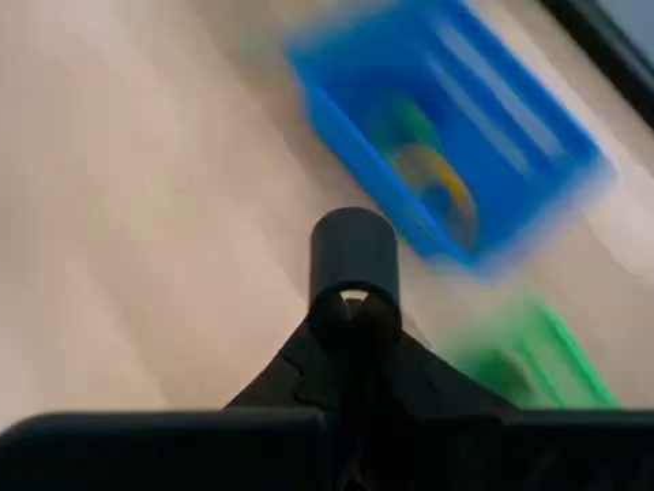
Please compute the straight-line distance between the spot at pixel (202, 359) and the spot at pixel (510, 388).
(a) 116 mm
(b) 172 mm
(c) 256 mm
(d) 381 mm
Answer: (b)
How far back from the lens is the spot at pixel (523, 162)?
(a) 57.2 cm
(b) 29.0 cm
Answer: (b)
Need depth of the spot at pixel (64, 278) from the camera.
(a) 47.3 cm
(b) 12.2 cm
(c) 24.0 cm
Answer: (c)
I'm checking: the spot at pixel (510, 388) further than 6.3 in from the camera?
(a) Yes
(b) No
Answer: (a)
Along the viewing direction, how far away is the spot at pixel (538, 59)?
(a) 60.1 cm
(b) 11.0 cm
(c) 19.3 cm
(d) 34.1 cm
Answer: (d)
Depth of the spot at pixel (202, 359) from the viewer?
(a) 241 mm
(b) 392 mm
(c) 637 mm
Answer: (a)
